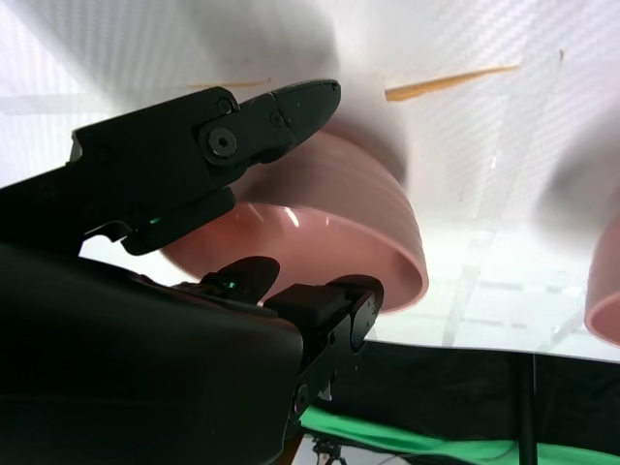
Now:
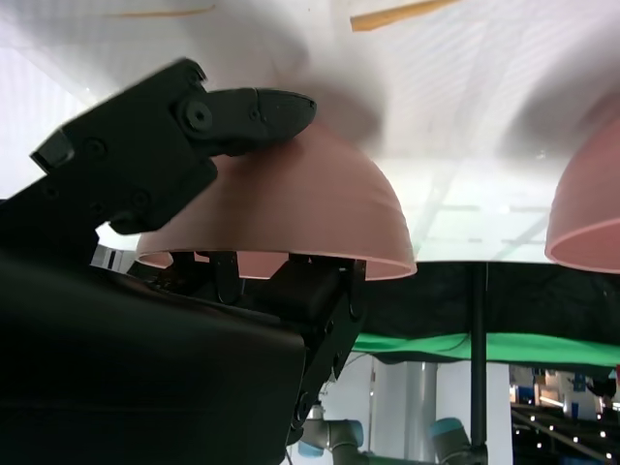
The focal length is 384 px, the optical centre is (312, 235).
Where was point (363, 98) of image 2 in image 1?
[397, 164]
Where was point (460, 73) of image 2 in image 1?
[487, 142]
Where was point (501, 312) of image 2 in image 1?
[553, 419]
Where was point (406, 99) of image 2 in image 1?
[437, 167]
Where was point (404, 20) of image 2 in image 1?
[432, 93]
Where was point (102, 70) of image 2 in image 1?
hidden
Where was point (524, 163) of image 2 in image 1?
[560, 238]
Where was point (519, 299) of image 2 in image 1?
[574, 406]
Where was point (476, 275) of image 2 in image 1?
[522, 373]
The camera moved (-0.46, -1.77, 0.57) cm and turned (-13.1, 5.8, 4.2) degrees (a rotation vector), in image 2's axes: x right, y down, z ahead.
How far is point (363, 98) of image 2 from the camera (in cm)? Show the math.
Match in image 1: (397, 164)
Lens distortion: small
With the camera's turn undone = (397, 164) rotated by (13.1, -5.8, -4.2) degrees = (353, 64)
Shift in y = 64 - 98 = -34 px
Pixels from centre = 64 - 235 = -171 px
Depth = (focal length * move down - pixels from centre * move ahead) / shift = (384 * (-1.77) - (-171) * 0.57) / (-34) = (-679.68 - (-97.47)) / (-34) = -582.21 / (-34) = 17.1 cm
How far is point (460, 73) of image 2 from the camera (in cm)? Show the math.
Match in image 1: (487, 142)
Lens distortion: small
With the camera's turn undone = (487, 142) rotated by (13.1, -5.8, -4.2) degrees = (444, 36)
Shift in y = 36 - 73 = -37 px
Pixels from centre = 36 - 235 = -199 px
Depth = (focal length * move down - pixels from centre * move ahead) / shift = (384 * (-1.77) - (-199) * 0.57) / (-37) = (-679.68 - (-113.43)) / (-37) = -566.25 / (-37) = 15.3 cm
